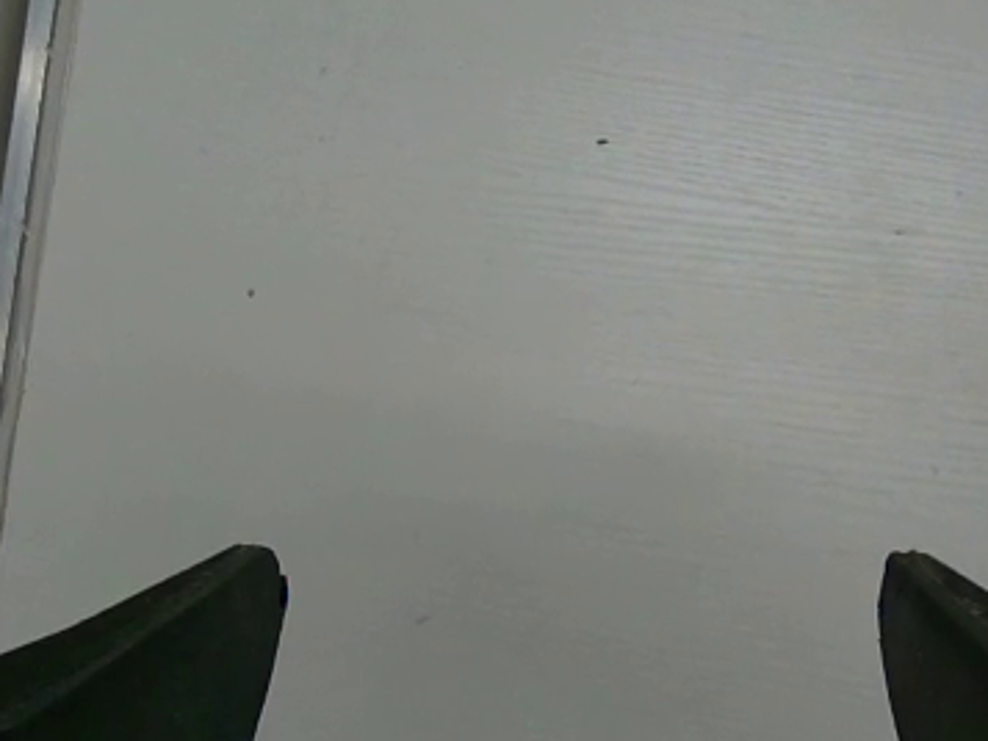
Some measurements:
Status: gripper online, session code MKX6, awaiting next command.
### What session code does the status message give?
Session code MKX6

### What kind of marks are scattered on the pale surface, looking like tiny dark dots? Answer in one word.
Specks

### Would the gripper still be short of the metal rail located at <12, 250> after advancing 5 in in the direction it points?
yes

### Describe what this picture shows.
A wrist camera looks at a mostly bare, pale grey surface with a shiny metal strip along the left edge and two gripper fingers at the bottom corners.

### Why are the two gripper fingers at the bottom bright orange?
The gripper fingers aren't orange; they are black or very dark.

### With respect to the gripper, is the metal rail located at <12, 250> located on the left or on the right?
left

